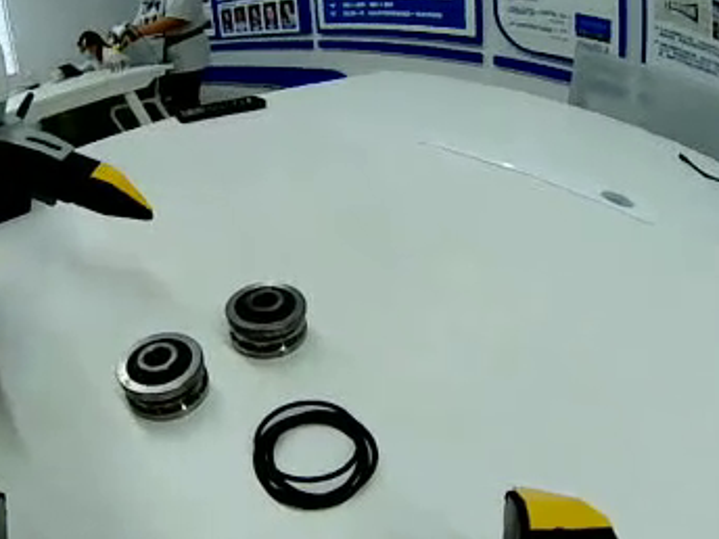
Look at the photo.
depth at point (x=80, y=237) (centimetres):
32.0
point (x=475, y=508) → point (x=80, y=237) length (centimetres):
35.2
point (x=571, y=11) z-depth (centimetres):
164.2
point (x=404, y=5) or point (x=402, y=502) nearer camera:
point (x=402, y=502)
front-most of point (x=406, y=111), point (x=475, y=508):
point (x=475, y=508)
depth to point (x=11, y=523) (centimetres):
11.2
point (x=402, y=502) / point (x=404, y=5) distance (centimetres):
258.9
